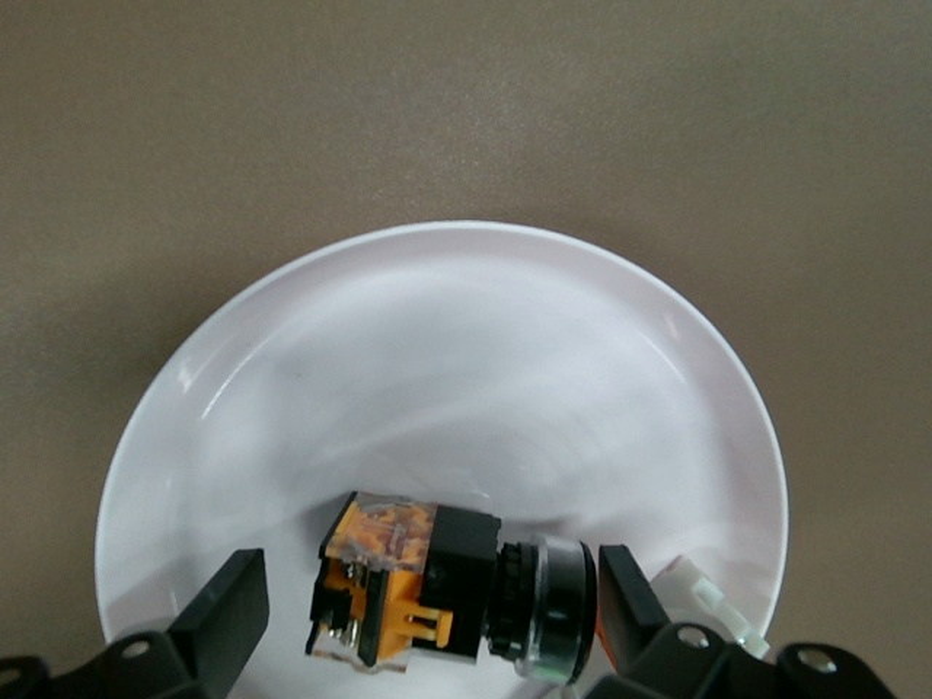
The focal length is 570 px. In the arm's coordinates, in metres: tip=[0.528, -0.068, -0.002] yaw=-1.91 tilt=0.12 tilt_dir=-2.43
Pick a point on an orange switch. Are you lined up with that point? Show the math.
Orange switch: pixel (437, 590)
Where the gripper would land: (431, 556)
Gap right in the image ≈ 0.000 m
Gap up in the image ≈ 0.009 m (as if seen from straight overhead; perspective puts the point's pixel below the landing spot)
Image right, in the arm's axes = (cos(yaw), sin(yaw)) = (cos(-1.91), sin(-1.91)) = (-0.333, -0.943)
Image up, in the arm's axes = (-sin(yaw), cos(yaw)) = (0.943, -0.333)
Move = gap right * image right + gap up * image up = 0.000 * (-0.333, -0.943) + 0.009 * (0.943, -0.333) = (0.008, -0.003) m
New position = tip + move = (0.528, -0.068) + (0.008, -0.003) = (0.536, -0.071) m
Distance to move = sqrt(0.008^2 + (-0.003)^2) = 0.009 m
Lined up (within 0.02 m)? 0.009 < 0.02, so yes
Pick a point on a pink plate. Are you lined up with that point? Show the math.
Pink plate: pixel (437, 366)
Where the gripper would land: (431, 556)
Gap right in the image ≈ 0.003 m
Gap up in the image ≈ 0.056 m
Image right, in the arm's axes = (cos(yaw), sin(yaw)) = (cos(-1.91), sin(-1.91)) = (-0.333, -0.943)
Image up, in the arm's axes = (-sin(yaw), cos(yaw)) = (0.943, -0.333)
Move = gap right * image right + gap up * image up = 0.003 * (-0.333, -0.943) + 0.056 * (0.943, -0.333) = (0.052, -0.021) m
New position = tip + move = (0.528, -0.068) + (0.052, -0.021) = (0.580, -0.089) m
Distance to move = sqrt(0.052^2 + (-0.021)^2) = 0.056 m
Lined up (within 0.02 m)? 0.056 >= 0.02, so no
